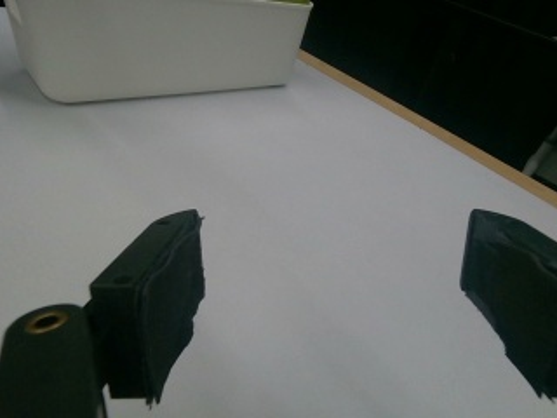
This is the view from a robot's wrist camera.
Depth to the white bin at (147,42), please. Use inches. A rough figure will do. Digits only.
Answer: 13
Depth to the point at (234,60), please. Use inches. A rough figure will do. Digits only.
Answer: 15
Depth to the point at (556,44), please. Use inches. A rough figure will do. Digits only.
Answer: 36
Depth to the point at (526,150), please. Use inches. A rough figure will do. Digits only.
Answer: 66
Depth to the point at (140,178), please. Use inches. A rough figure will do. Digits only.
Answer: 11
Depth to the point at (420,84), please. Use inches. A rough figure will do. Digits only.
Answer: 59
